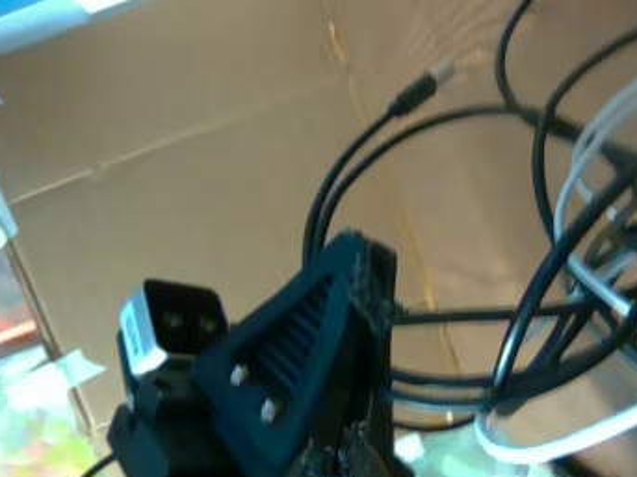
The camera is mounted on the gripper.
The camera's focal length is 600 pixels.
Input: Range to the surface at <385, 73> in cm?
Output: Its depth is about 75.9 cm.
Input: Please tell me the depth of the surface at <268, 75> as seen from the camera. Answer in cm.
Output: That's 95.2 cm.
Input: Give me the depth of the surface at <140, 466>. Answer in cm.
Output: About 19.0 cm.
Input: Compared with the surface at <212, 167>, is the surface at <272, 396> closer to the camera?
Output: yes
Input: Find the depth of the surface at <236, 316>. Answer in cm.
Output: 94.9 cm or so.
